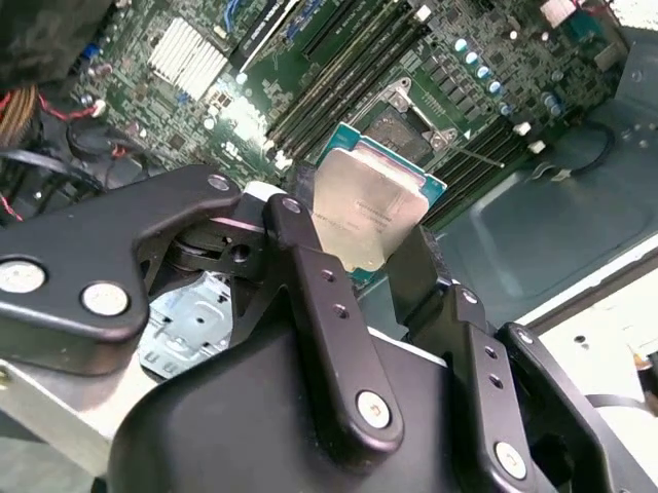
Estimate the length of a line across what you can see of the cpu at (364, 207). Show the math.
Physical span ~ 4.1 cm
Edge pixels: (313, 175), (406, 234)
Apparent span = sqrt((406 - 313)**2 + (234 - 175)**2) = 110 px
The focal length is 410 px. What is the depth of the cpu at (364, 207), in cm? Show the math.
Depth = focal length * physical span / apparent span = 410 * 4.1 / 110 = 15.3 cm
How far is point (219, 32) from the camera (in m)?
0.29
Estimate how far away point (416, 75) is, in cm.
30.4
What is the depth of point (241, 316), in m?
0.10
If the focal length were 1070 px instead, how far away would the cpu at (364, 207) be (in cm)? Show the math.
Depth = focal length * physical span / apparent span = 1070 * 4.1 / 110 = 39.9 cm
